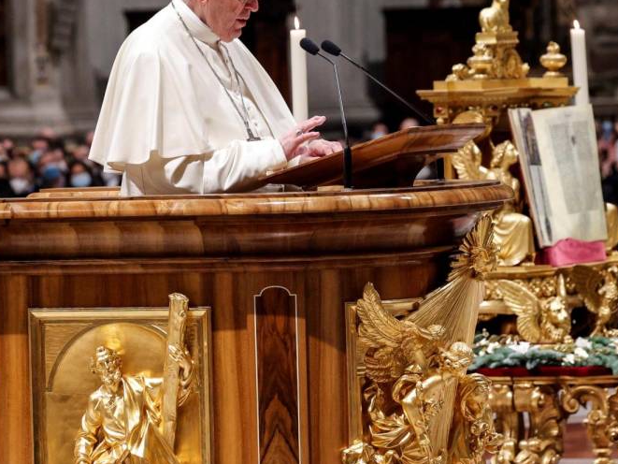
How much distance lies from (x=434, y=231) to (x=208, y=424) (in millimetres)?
711

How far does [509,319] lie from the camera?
1513 centimetres

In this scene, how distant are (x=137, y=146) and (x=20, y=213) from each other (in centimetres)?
77

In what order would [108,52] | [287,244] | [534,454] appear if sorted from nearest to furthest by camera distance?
[287,244], [534,454], [108,52]

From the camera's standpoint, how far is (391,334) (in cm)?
833

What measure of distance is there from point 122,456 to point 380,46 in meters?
41.0

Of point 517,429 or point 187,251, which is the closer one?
point 187,251

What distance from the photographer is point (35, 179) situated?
125ft

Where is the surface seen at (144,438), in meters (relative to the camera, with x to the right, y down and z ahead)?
(-0.32, 0.40, 8.15)

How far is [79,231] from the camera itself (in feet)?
26.7

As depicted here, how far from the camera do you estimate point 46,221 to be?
8128 millimetres

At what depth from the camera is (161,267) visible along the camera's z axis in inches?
321

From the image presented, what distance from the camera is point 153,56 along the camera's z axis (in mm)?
9005

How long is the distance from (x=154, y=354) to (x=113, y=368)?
3.4 inches

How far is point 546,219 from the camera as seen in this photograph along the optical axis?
14542mm

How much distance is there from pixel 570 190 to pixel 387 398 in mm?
6221

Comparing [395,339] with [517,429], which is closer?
[395,339]

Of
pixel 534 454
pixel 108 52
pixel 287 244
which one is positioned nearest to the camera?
pixel 287 244

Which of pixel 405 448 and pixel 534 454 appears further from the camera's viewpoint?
pixel 534 454

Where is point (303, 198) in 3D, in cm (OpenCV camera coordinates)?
(-1, -6, 795)

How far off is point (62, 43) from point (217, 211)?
1614 inches

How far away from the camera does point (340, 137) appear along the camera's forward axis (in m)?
46.4

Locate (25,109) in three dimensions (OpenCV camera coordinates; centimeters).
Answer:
(-330, -142, 4900)
